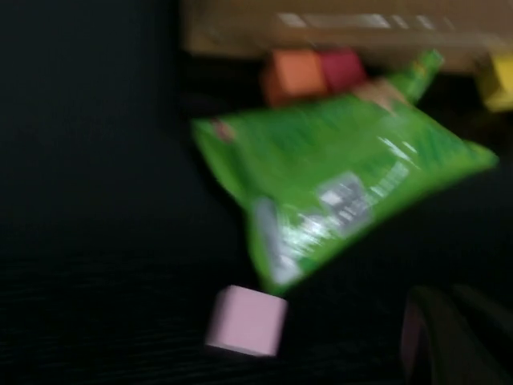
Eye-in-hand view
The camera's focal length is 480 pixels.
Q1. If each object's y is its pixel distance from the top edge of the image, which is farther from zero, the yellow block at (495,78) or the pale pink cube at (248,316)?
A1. the pale pink cube

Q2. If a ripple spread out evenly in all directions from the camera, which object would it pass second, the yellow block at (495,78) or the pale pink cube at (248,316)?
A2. the yellow block

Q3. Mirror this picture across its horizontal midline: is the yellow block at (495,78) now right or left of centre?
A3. right

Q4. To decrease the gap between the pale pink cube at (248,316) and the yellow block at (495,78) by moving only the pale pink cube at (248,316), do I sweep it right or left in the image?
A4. right

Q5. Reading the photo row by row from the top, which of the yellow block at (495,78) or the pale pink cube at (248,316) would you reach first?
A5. the yellow block

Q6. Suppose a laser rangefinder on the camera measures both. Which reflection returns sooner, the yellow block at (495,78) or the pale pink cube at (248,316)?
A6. the pale pink cube

